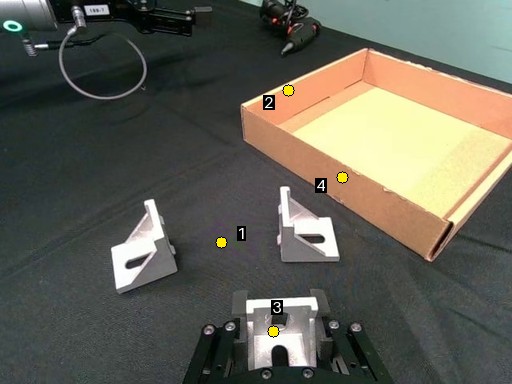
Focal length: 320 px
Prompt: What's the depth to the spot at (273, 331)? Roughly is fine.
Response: ~150mm

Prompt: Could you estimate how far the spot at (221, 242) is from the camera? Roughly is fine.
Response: ~232mm

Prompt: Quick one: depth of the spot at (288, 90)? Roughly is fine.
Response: ~322mm

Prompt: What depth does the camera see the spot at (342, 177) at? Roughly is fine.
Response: ~237mm

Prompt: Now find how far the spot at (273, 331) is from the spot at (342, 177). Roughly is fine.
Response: ~130mm

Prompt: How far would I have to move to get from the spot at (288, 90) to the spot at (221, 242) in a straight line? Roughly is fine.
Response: ~177mm

